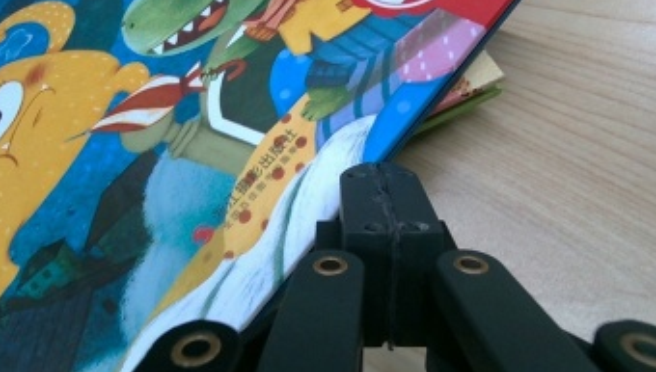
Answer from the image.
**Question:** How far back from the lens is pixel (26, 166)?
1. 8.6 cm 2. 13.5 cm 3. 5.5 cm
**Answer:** 2.

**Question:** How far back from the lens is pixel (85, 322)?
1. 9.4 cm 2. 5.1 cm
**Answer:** 1.

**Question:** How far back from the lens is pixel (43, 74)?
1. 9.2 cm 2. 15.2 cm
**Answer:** 2.

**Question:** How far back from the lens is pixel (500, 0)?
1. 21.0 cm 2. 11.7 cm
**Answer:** 2.

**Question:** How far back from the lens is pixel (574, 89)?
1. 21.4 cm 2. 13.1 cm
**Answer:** 2.

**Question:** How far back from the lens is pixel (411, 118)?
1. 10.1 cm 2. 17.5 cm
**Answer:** 1.

